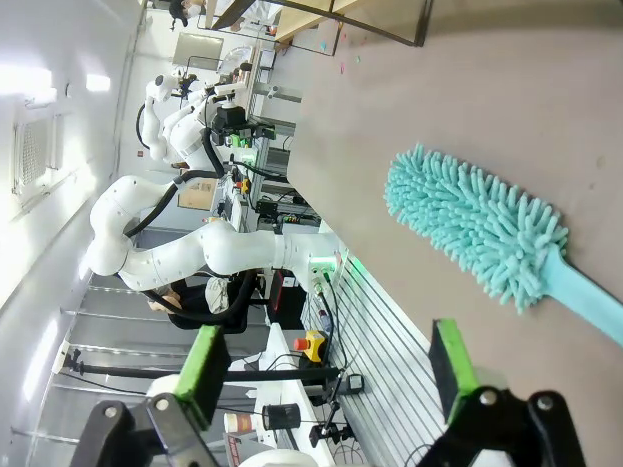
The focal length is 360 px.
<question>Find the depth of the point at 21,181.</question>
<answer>228.3 cm.</answer>
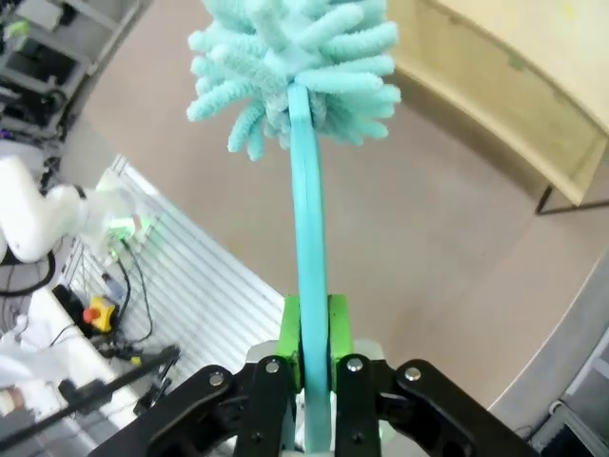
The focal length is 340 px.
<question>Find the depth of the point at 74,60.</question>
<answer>167.9 cm.</answer>
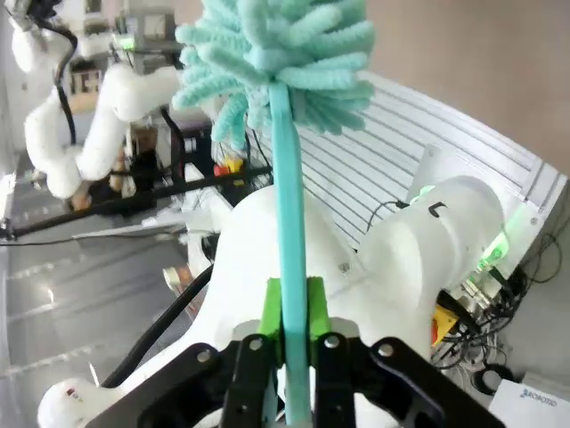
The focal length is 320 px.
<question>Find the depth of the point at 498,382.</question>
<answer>111.6 cm.</answer>
